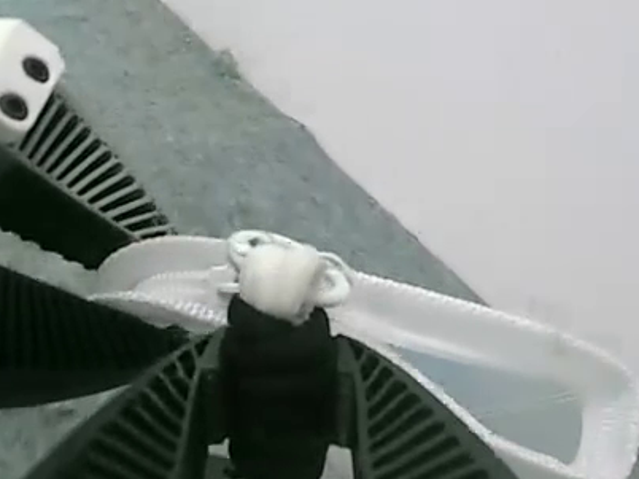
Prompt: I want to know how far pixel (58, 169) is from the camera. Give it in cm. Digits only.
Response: 16.2

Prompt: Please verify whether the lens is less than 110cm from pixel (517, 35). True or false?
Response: true

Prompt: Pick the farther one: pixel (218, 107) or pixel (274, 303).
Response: pixel (218, 107)

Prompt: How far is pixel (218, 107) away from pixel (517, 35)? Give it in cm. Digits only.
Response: 24.1

